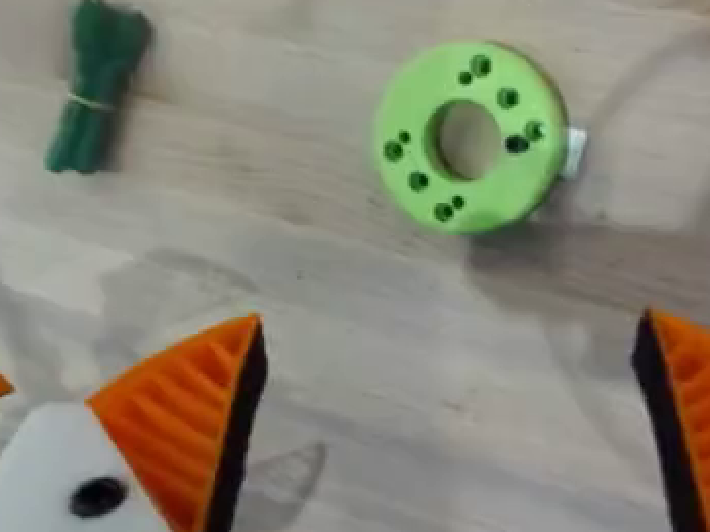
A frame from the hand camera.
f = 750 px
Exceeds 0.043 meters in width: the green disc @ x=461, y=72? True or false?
true
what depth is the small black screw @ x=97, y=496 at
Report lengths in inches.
4.5 inches
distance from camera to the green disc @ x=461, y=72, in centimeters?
34.0 centimeters
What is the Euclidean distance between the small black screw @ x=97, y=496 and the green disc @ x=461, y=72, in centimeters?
26.9 centimeters
